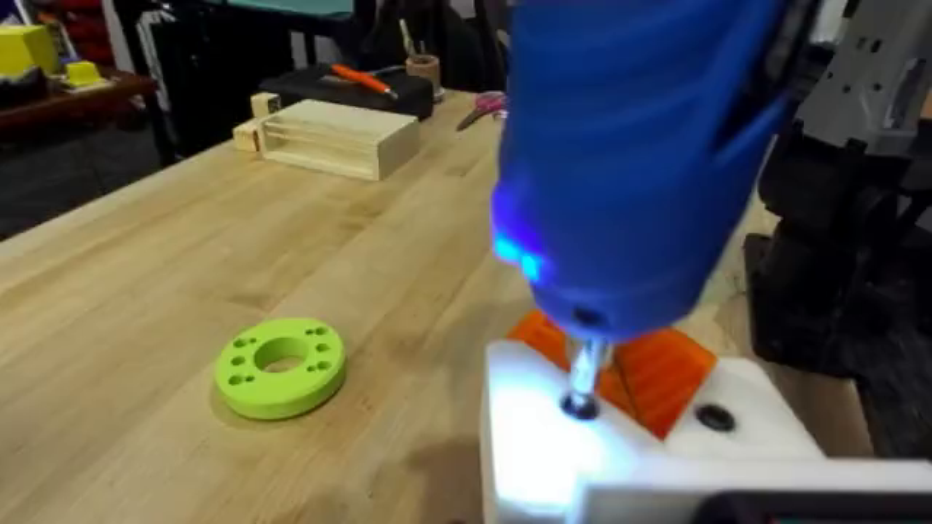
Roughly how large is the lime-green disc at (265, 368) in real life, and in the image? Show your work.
Real span ≈ 8.7 cm
Edge pixels: (216, 368), (344, 368)
Span in the image = 344 − 216 = 128 px
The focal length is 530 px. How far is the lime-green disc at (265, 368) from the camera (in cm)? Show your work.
Depth = focal length × real span / span in the image = 530 × 8.7 / 128 = 36.0 cm
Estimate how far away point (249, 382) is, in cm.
35.4
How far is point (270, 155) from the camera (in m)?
0.724
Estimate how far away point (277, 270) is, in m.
0.502
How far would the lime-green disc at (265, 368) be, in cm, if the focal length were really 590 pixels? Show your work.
Depth = focal length × real span / span in the image = 590 × 8.7 / 128 = 40.1 cm
